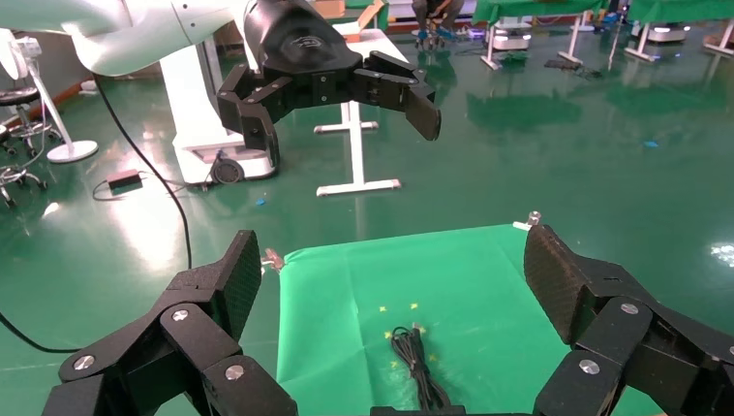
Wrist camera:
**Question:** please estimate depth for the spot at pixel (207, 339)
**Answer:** Estimated at 9.1 cm.

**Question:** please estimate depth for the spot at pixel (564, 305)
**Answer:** Estimated at 12.2 cm.

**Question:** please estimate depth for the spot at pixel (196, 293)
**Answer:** Estimated at 10.9 cm.

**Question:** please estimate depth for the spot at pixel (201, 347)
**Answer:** Estimated at 8.9 cm.

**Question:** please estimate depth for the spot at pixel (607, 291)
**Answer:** Estimated at 10.8 cm.

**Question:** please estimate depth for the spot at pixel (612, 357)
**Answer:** Estimated at 8.3 cm.

